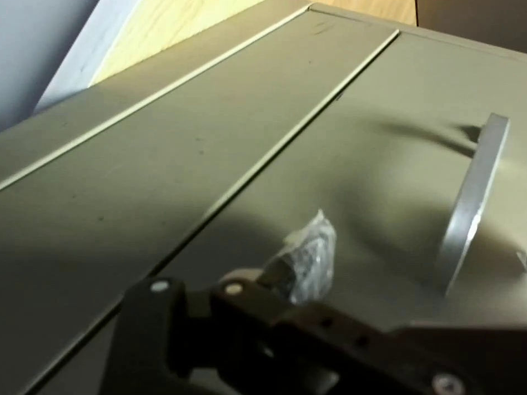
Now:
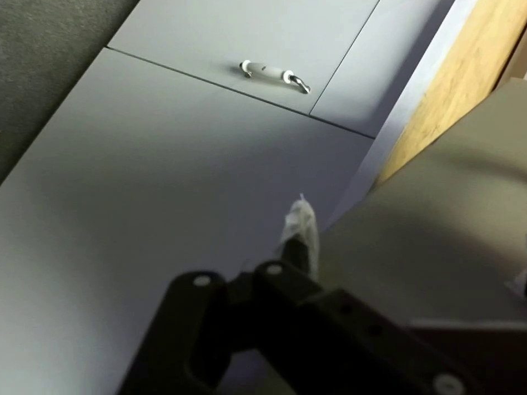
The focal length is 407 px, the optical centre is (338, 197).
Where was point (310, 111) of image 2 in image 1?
out of view
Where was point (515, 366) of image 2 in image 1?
on the gripper
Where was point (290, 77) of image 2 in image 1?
out of view
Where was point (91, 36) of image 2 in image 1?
out of view
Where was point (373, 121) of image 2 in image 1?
out of view
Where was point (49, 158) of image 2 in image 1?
out of view
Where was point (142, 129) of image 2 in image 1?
out of view
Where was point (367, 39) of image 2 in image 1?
out of view
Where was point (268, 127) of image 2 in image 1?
out of view
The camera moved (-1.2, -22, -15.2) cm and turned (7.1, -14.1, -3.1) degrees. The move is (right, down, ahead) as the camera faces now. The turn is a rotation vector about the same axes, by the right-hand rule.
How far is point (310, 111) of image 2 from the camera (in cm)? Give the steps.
Match in image 1: out of view, so can't triangulate
Depth ~ 55.7 cm
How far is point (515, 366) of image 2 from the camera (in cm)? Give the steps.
Match in image 1: it moves with the camera, so can't triangulate
Depth ~ 8.4 cm
